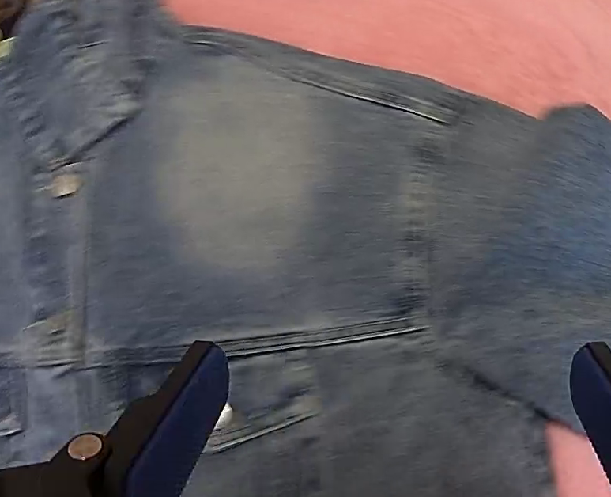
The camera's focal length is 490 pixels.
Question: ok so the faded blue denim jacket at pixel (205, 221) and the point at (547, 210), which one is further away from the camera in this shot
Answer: faded blue denim jacket at pixel (205, 221)

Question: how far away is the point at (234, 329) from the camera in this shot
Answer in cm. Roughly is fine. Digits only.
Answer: 27

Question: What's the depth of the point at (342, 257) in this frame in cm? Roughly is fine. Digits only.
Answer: 28

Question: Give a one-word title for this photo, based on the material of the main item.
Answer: Denim

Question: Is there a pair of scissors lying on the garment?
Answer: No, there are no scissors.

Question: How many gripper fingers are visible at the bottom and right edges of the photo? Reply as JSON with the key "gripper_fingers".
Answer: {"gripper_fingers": 2}

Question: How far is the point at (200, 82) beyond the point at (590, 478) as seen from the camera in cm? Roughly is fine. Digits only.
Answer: 9

